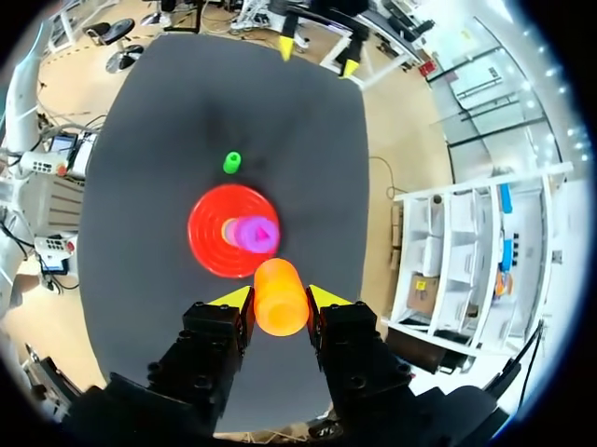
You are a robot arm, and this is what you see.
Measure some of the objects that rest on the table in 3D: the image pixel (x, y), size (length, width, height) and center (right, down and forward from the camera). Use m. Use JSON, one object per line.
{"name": "green cylinder", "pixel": [232, 162], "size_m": [0.030, 0.029, 0.052], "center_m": [-0.119, -0.105, 0.332]}

